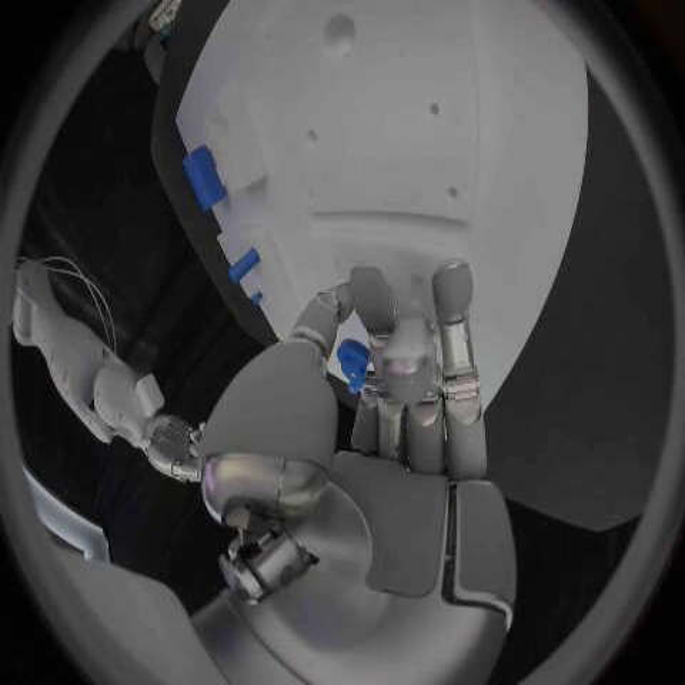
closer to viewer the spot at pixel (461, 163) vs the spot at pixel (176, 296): The spot at pixel (461, 163)
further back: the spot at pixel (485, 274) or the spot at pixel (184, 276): The spot at pixel (184, 276)
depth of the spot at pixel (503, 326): 0.098 m
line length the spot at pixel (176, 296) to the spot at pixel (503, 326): 1.345 m
